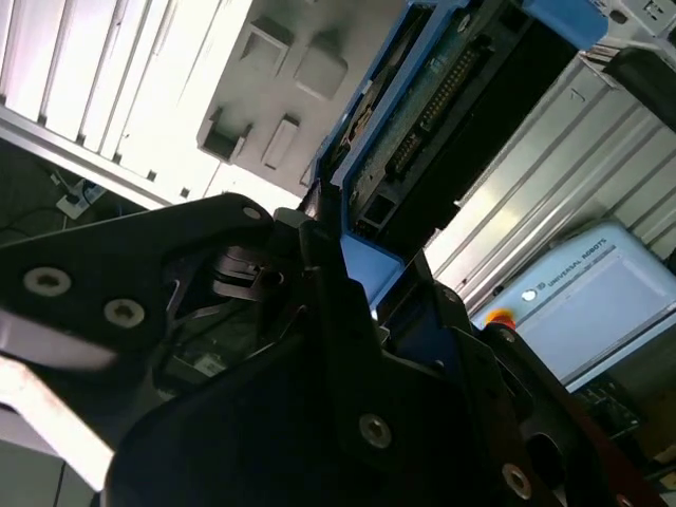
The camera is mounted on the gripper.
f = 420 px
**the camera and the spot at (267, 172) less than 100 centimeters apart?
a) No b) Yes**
b)

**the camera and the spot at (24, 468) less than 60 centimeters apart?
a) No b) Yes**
a)

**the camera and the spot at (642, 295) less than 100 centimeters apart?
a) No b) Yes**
b)

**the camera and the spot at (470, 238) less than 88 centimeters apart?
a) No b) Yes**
b)

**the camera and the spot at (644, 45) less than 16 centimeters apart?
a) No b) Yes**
a)

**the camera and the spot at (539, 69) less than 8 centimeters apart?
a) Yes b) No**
b)

